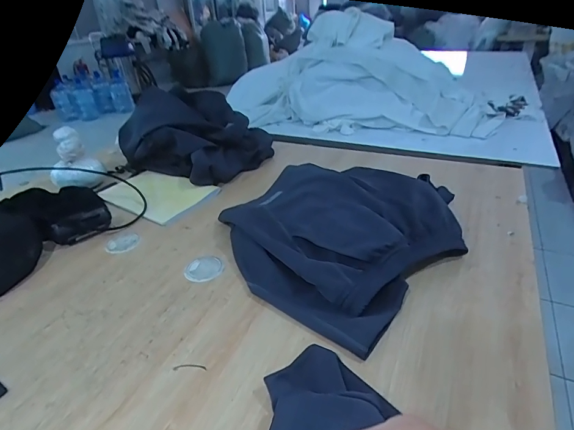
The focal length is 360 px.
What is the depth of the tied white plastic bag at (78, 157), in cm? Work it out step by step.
Opposite edges: (66, 126), (66, 186)
True span ≈ 14.9 cm
Span in the image = 186 - 126 = 60 px
Depth = focal length * true span / span in the image = 360 * 14.9 / 60 = 89.4 cm
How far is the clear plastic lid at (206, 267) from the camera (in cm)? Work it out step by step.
Opposite edges: (184, 275), (223, 263)
True span ≈ 7.1 cm
Span in the image = sqrt((223 - 184)^2 + (275 - 263)^2) = 41 px
Depth = focal length * true span / span in the image = 360 * 7.1 / 41 = 62.3 cm
